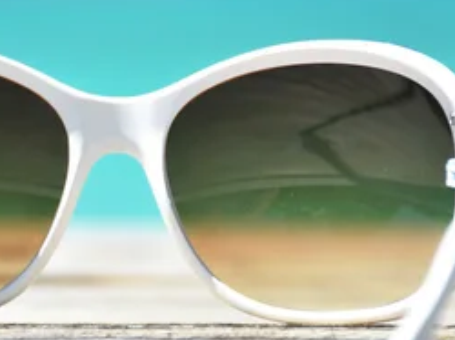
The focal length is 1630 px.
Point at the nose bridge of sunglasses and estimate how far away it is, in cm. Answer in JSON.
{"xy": [119, 126], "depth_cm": 31.9}
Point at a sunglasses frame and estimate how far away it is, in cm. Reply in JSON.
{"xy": [99, 142], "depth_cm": 31.9}
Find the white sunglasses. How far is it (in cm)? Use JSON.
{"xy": [24, 148], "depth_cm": 32.4}
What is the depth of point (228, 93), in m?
0.32
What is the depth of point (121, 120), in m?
0.32
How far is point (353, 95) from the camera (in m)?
0.32
